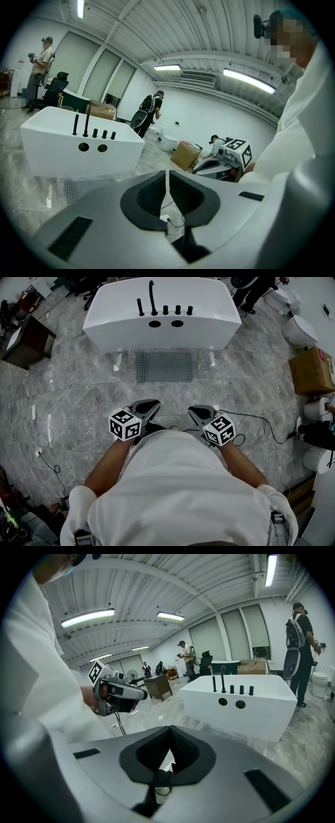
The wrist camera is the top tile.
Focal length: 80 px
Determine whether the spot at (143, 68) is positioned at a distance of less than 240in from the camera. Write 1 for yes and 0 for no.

1

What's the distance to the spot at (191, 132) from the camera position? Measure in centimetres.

293.6cm

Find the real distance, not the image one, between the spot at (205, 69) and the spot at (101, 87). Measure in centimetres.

373.0cm

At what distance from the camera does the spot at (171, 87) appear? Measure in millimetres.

3516mm

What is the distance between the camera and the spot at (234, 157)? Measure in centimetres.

17.7cm

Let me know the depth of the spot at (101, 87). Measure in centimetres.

228.3cm

